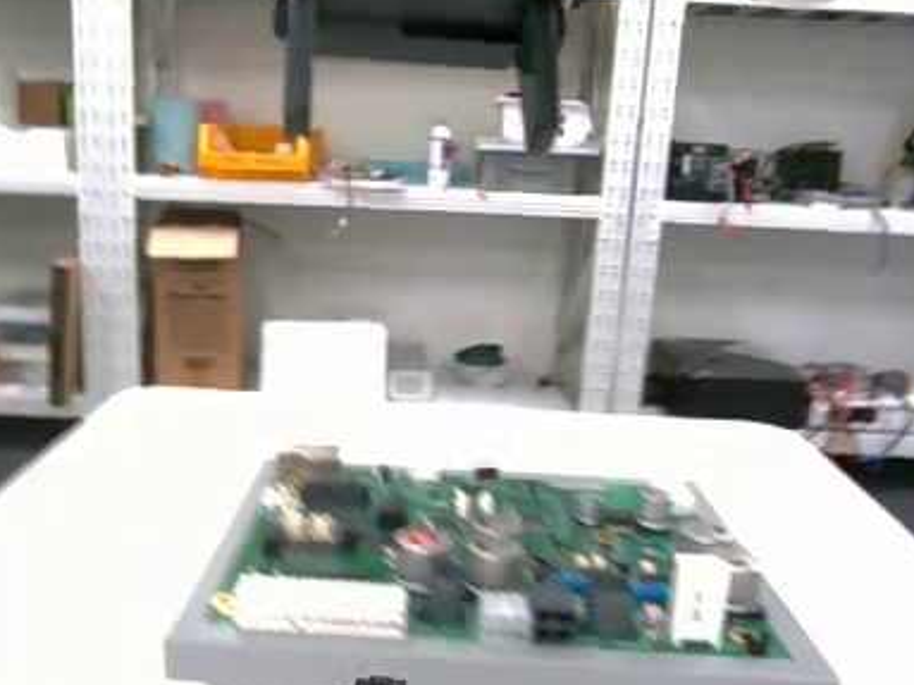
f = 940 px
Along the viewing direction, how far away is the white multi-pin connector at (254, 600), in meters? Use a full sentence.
The white multi-pin connector at (254, 600) has a depth from the camera of 0.298 meters.

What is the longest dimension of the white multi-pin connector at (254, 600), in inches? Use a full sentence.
Along its longest axis, the white multi-pin connector at (254, 600) measures 2.2 inches.

